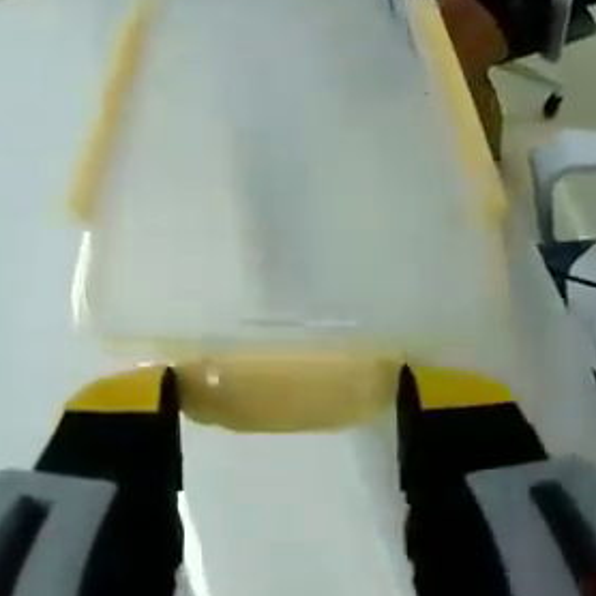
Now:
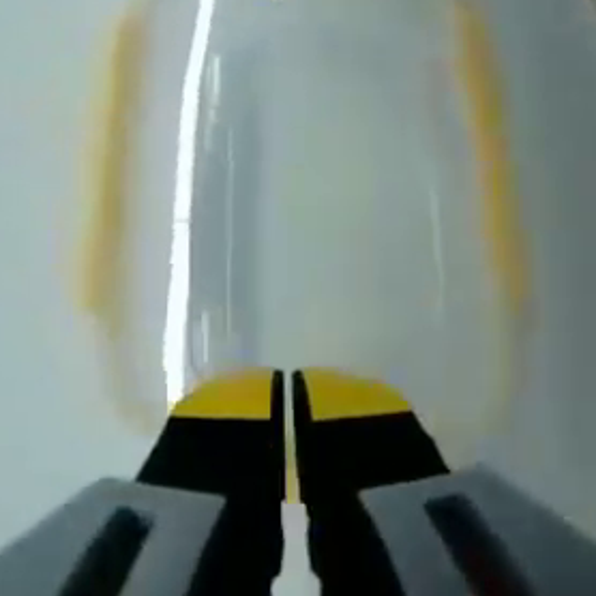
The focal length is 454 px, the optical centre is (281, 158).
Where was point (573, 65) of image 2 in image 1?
[500, 314]
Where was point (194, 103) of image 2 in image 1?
hidden
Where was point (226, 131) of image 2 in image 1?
hidden
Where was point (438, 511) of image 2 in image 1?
on the gripper
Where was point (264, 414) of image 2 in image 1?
on the gripper
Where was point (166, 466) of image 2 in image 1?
on the gripper
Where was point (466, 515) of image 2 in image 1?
on the gripper
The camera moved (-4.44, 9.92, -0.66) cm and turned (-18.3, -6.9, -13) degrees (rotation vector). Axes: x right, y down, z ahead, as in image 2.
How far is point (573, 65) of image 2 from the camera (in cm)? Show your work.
Same point in image 1: (500, 314)
Lens distortion: too large to triangulate
Depth ~ 22.7 cm
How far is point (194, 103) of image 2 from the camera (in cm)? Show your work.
Same point in image 1: hidden, so can't triangulate
Depth ~ 24.9 cm
